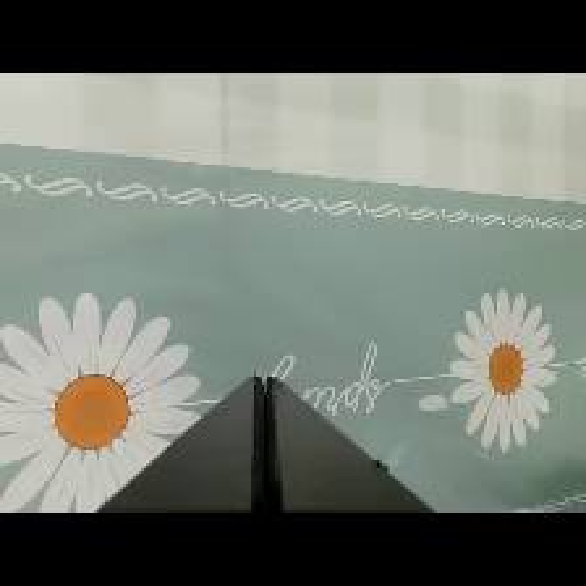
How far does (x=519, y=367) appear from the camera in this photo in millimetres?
485

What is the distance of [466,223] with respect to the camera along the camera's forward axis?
45.8cm

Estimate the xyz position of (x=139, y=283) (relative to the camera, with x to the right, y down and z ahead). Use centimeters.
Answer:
(-7.0, -1.0, 33.2)

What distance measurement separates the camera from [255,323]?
0.367m

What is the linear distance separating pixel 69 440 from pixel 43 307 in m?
0.068

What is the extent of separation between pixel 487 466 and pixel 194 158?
31.0cm

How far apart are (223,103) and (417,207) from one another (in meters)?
0.156

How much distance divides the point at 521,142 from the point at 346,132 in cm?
17.0

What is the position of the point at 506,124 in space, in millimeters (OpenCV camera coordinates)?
(178, -137, 479)

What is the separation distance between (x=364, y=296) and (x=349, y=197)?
0.065m

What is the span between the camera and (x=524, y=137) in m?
0.490

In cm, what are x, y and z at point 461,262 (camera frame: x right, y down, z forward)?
(13.7, -2.9, 45.4)

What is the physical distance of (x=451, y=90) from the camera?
17.71 inches

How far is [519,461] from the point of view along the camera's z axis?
48.4 centimetres

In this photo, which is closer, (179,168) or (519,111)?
(179,168)

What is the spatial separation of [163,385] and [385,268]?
0.170 metres

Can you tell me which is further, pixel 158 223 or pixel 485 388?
pixel 485 388

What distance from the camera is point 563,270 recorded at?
514mm

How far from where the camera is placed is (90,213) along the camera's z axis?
12.56 inches

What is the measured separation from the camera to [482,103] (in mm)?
466
